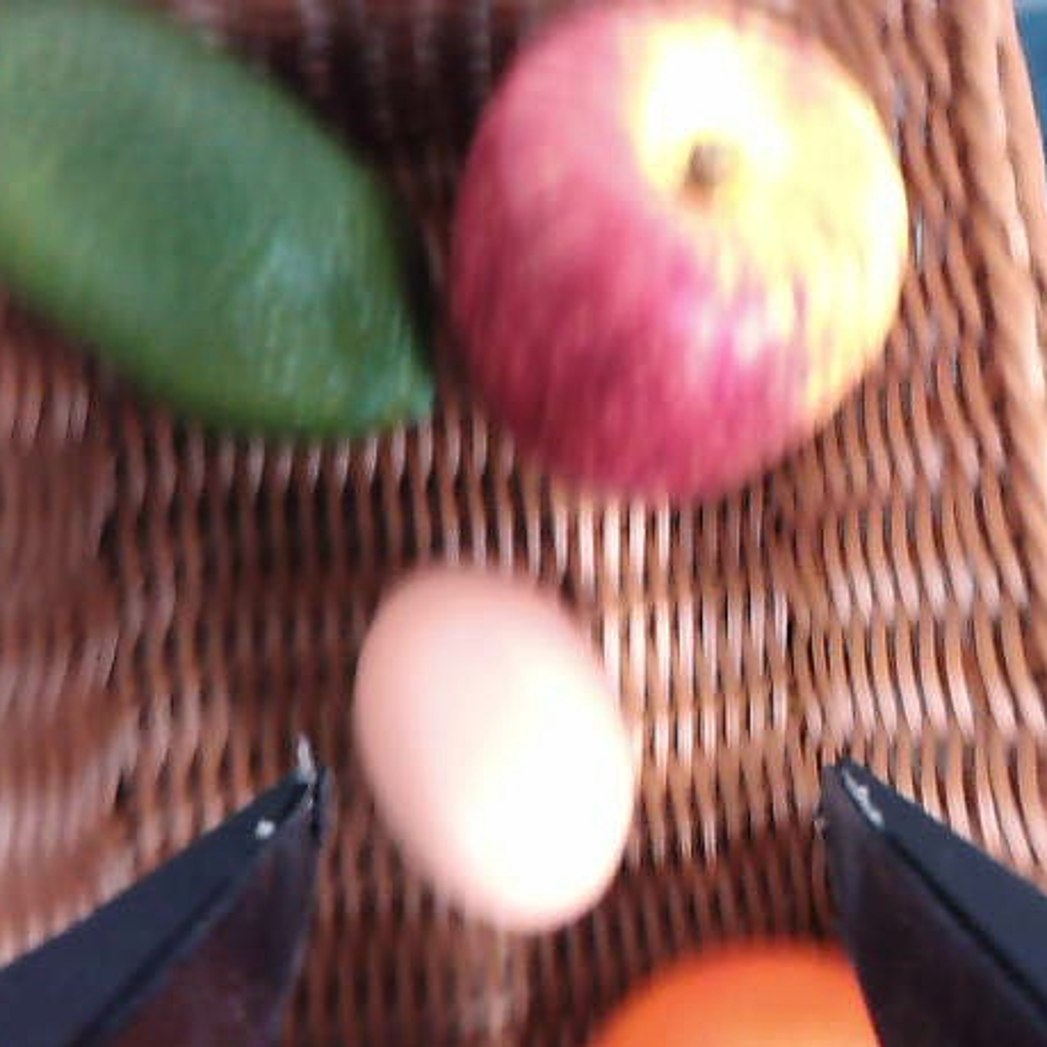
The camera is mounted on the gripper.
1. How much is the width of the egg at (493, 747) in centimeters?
~4.2 centimetres
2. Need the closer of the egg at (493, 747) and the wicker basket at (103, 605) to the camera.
The egg
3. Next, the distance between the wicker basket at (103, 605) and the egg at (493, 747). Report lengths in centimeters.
~7.8 centimetres
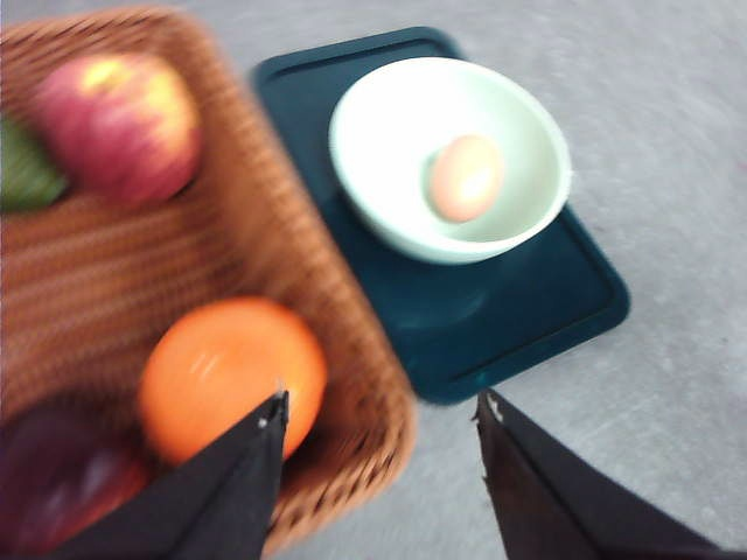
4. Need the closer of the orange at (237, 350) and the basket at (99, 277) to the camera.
The orange
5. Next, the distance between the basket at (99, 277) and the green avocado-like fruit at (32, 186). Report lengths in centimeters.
~5.5 centimetres
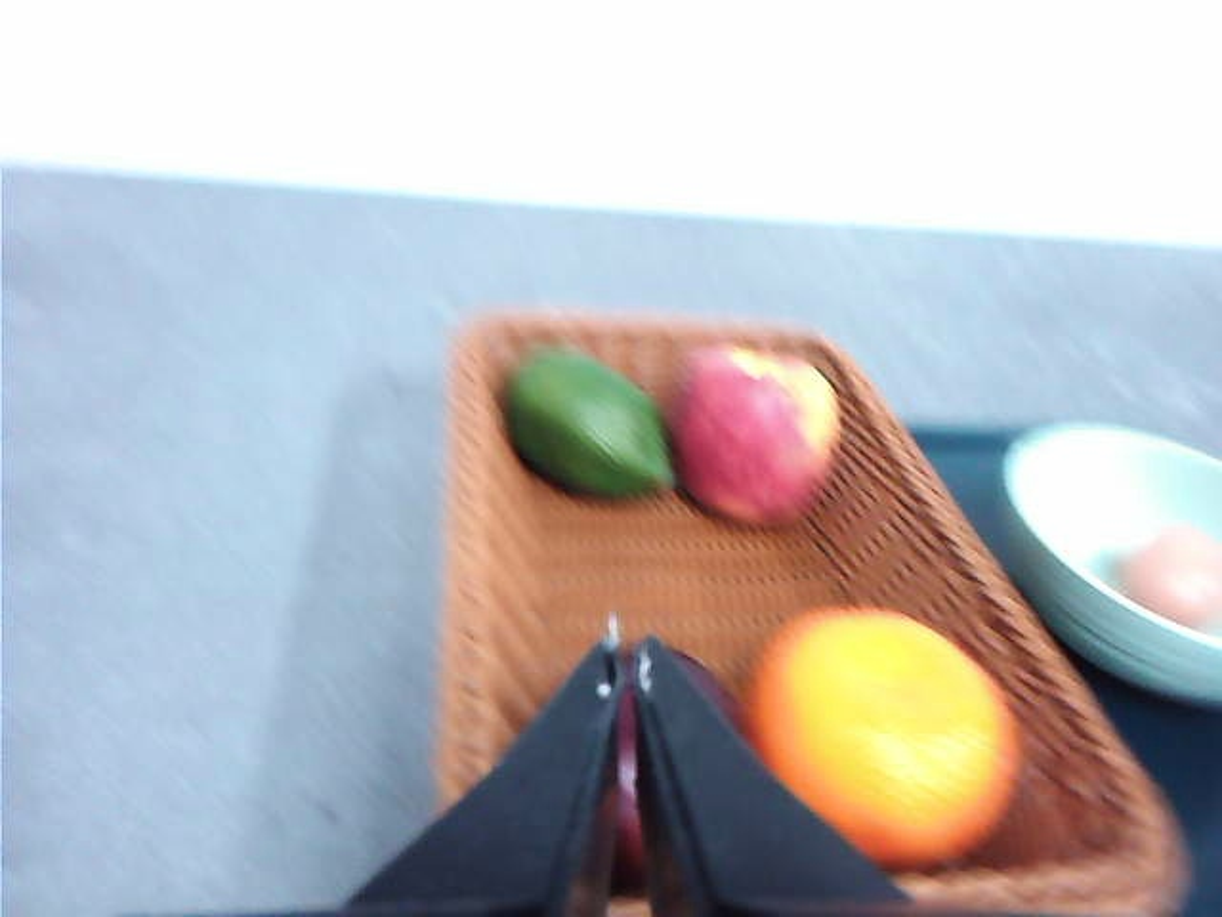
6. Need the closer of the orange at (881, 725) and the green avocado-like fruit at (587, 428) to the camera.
The orange
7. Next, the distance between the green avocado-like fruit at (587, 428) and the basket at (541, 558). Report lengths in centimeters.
~5.8 centimetres
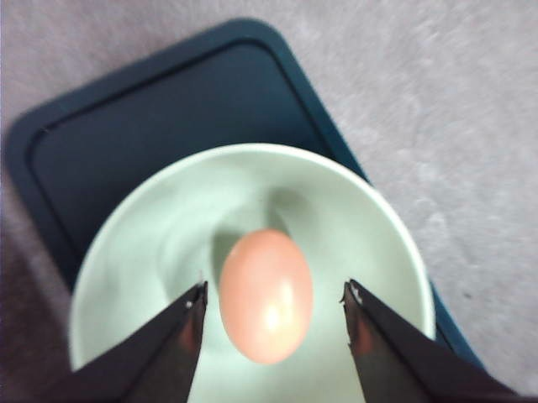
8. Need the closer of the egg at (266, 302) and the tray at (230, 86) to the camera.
The egg
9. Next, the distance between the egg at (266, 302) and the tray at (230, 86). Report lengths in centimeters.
~13.0 centimetres
